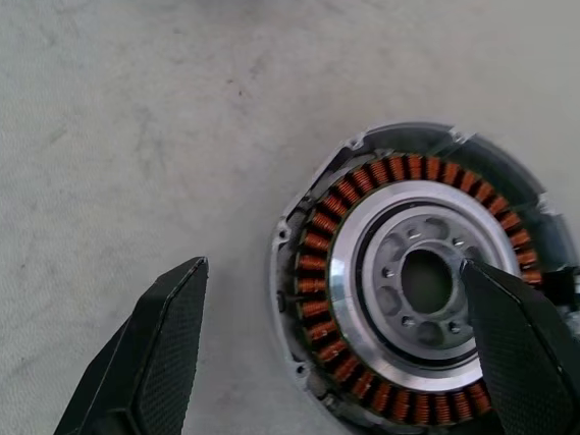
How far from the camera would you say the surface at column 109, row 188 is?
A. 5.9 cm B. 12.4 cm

B.

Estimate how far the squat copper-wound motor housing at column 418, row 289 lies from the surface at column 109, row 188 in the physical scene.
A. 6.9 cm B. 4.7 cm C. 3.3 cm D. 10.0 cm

D.

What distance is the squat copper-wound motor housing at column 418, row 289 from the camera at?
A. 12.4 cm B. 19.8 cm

A.

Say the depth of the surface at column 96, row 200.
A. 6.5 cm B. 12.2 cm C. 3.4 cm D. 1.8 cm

B.

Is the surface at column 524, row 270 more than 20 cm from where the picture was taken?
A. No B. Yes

A.

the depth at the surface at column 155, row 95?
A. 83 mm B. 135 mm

B.

